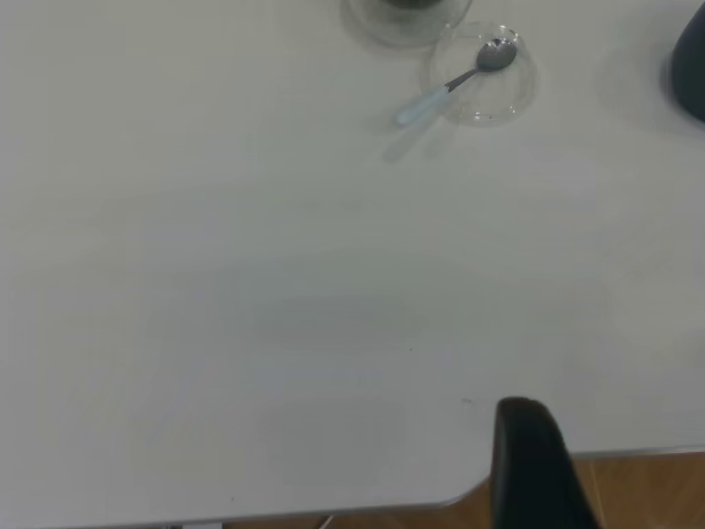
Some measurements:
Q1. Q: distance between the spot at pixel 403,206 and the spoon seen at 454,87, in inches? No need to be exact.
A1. roughly 4 inches

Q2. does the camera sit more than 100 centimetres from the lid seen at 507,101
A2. no

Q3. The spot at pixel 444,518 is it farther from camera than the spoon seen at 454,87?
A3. yes

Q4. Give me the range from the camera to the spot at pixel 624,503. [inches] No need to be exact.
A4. 56 inches or so.

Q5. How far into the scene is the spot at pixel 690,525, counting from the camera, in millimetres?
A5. About 1408 millimetres from the camera.

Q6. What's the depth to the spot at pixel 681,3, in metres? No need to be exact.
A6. It's 0.62 metres away.

